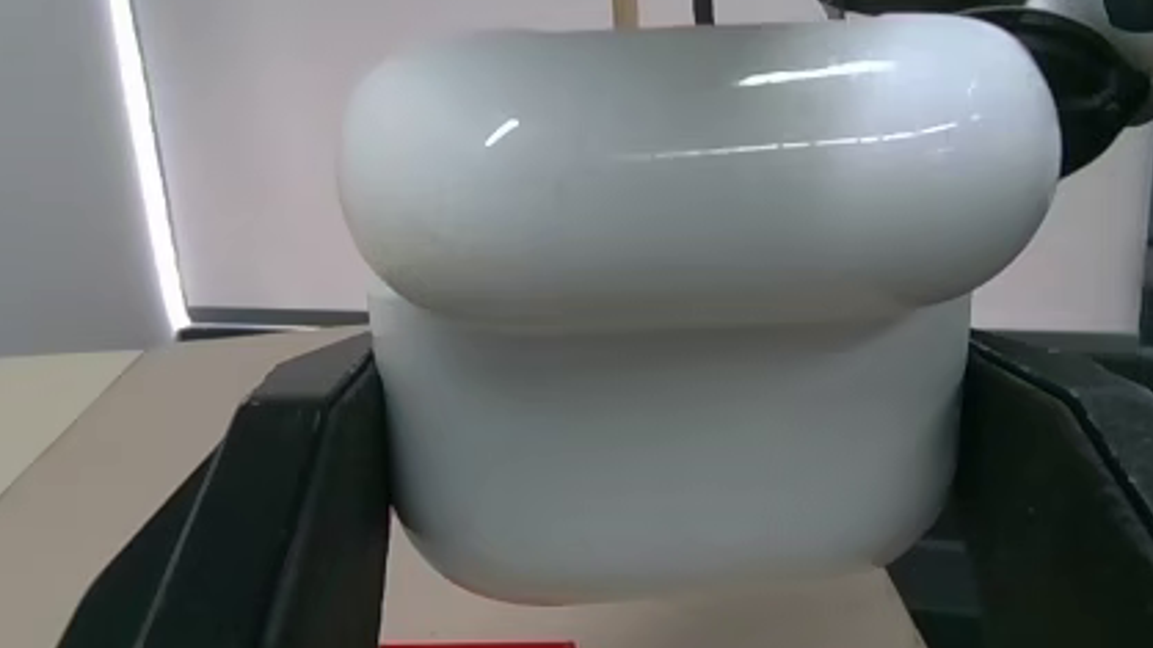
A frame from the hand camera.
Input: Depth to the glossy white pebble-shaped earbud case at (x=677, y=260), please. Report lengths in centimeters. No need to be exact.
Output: 7 centimeters
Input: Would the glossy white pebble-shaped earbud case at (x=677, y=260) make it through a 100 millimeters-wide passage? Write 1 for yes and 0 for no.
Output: 1
